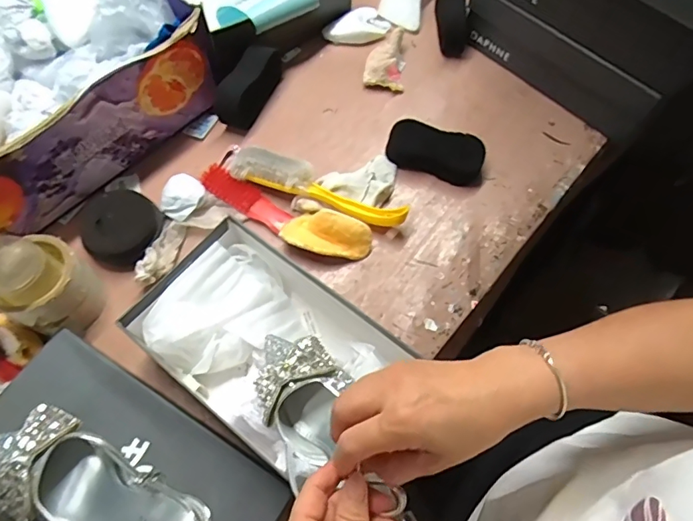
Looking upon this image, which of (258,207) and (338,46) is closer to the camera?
(258,207)

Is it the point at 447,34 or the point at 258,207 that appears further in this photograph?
the point at 447,34

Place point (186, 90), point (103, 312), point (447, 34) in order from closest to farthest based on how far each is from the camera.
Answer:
point (103, 312) → point (186, 90) → point (447, 34)

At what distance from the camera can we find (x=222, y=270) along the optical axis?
0.497 m

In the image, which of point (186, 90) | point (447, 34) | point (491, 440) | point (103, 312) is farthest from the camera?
point (447, 34)

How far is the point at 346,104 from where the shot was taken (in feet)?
2.265

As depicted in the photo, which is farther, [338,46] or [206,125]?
[338,46]

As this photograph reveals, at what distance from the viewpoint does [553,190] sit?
62.5 centimetres

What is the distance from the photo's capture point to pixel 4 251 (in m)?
0.450

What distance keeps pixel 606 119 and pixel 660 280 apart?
0.729 metres

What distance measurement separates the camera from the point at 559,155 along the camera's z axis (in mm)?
651

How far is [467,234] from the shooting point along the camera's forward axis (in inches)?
23.30

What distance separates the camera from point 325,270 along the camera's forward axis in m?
0.583

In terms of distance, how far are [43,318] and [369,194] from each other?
0.389 metres

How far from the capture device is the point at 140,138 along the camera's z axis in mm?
615

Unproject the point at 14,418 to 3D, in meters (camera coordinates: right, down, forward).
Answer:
(-0.325, 0.155, 0.470)

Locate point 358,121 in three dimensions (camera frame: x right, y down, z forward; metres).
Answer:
(0.018, -0.197, 0.684)

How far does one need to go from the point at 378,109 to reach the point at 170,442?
1.664 feet

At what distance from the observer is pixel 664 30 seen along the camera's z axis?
50.4 cm

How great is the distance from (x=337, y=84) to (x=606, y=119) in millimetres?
375

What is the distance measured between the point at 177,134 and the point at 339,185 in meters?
0.242

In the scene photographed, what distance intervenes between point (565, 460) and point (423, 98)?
19.60 inches

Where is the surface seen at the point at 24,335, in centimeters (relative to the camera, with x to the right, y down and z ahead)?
(-34.7, 8.1, 51.7)
